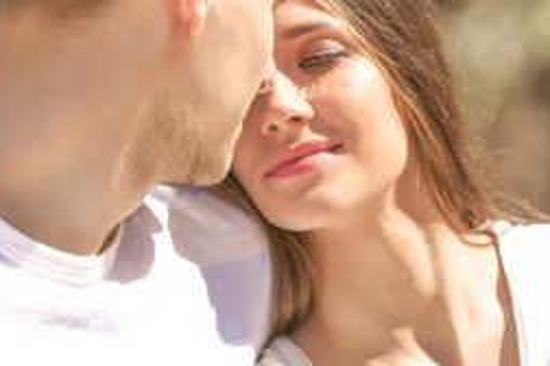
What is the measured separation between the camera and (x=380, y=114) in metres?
5.64

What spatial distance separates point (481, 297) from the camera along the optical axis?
19.2 ft

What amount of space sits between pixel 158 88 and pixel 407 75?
106 centimetres

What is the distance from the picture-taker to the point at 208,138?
16.0ft

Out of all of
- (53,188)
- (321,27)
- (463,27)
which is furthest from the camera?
(463,27)

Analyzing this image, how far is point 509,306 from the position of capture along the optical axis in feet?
19.1

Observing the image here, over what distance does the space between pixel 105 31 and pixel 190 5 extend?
0.38 ft

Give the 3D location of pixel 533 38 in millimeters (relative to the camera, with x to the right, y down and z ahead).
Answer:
(1174, -659, 18233)

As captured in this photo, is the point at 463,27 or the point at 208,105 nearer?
the point at 208,105

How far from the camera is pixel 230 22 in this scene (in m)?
4.81

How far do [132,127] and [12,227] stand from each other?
10.2 inches

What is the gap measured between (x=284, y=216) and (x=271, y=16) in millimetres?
516

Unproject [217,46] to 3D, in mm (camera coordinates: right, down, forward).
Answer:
(-69, -163, 4797)

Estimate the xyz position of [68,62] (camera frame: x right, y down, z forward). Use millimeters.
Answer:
(-237, -139, 4626)

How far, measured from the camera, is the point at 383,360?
5.72m

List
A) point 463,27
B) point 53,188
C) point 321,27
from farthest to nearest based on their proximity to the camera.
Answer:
point 463,27 > point 321,27 > point 53,188

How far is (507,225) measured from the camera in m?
6.08

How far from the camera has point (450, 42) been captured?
612 centimetres

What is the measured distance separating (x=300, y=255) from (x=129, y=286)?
81 cm

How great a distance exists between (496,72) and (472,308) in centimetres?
1254

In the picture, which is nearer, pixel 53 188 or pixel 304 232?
pixel 53 188

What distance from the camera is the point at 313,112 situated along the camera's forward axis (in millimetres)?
5516
